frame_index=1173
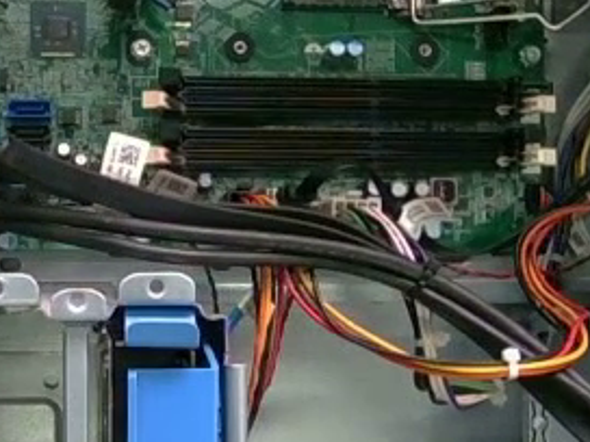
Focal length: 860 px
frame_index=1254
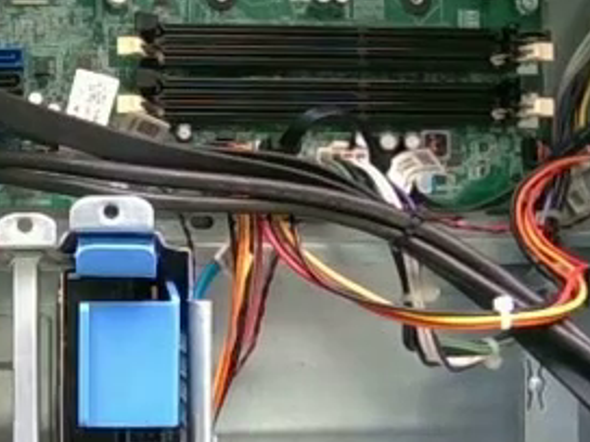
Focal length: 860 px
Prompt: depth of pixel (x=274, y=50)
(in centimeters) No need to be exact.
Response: Around 32 centimeters

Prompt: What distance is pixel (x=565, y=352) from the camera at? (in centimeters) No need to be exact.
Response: Around 26 centimeters

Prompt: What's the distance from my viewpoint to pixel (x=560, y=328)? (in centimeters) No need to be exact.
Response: Around 26 centimeters

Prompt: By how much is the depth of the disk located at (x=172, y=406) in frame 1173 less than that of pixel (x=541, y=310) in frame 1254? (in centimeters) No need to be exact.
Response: 6 centimeters

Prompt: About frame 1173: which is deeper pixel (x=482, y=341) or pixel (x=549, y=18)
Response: Pixel (x=549, y=18)

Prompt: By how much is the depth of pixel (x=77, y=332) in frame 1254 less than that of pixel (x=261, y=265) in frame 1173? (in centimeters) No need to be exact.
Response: 10 centimeters

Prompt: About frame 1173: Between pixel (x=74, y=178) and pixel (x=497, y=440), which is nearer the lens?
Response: Pixel (x=74, y=178)

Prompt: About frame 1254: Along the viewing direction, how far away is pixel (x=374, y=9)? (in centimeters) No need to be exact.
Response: Around 34 centimeters

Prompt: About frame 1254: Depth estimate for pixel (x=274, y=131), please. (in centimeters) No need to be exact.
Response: Around 33 centimeters

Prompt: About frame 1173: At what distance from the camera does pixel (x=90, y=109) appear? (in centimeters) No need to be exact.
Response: Around 33 centimeters

